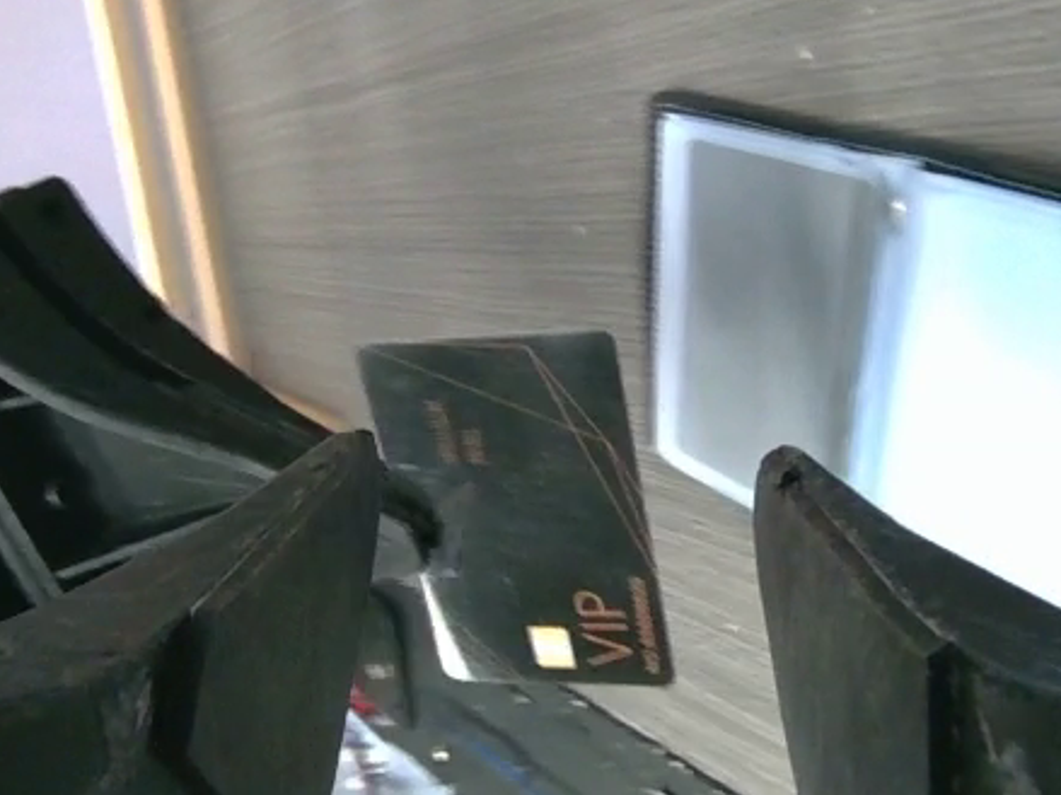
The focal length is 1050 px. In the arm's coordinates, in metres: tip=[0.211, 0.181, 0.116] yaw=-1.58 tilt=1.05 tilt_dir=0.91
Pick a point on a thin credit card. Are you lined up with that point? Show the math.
Thin credit card: pixel (501, 411)
Spot straight below the gripper: (961, 332)
Gap right in the image: about -0.050 m
Gap up in the image: about -0.014 m
Image right, in the arm's axes = (cos(yaw), sin(yaw)) = (cos(-1.58), sin(-1.58)) = (-0.009, -1.000)
Image up, in the arm's axes = (-sin(yaw), cos(yaw)) = (1.000, -0.009)
Move = gap right * image right + gap up * image up = -0.050 * (-0.009, -1.000) + (-0.014) * (1.000, -0.009) = (-0.014, 0.050) m
Target = tip + move = (0.211, 0.181) + (-0.014, 0.050) = (0.197, 0.231) m
Length of the move = sqrt((-0.014)^2 + 0.050^2) = 0.052 m
Lined up (within 0.02 m)? 0.052 >= 0.02, so no
